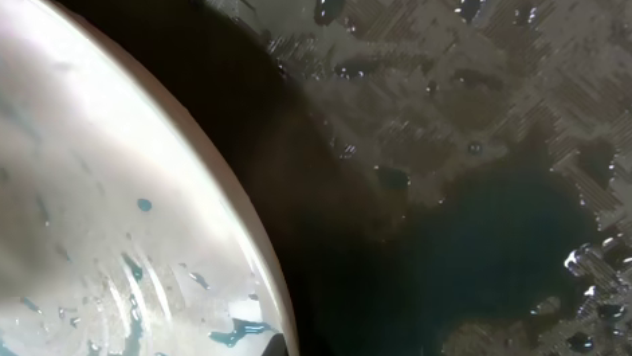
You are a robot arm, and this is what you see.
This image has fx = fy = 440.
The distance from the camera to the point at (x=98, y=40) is 8.5cm.
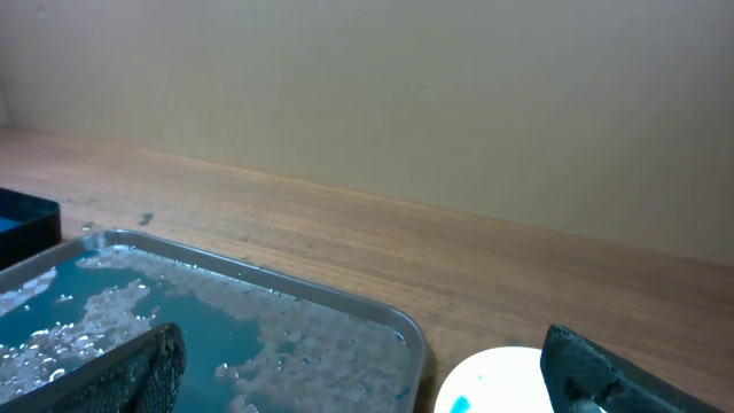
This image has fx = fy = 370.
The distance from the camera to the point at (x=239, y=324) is 34.3cm.
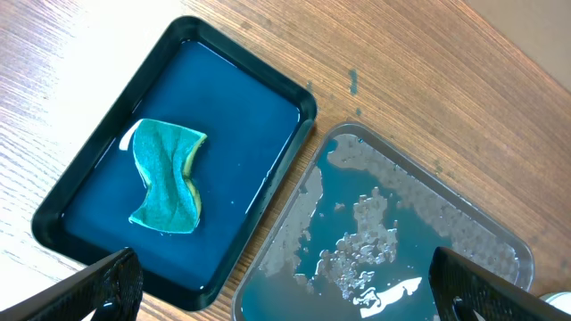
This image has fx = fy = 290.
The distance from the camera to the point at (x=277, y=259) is 35.2cm.
